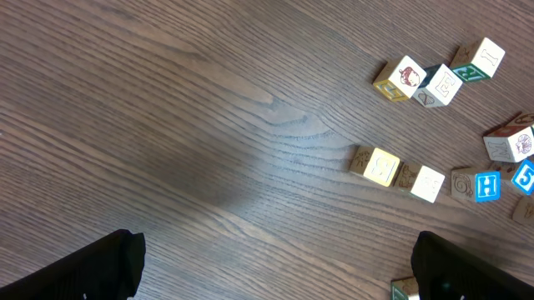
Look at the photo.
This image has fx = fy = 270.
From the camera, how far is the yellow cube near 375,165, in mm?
261
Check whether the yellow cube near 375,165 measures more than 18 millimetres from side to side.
yes
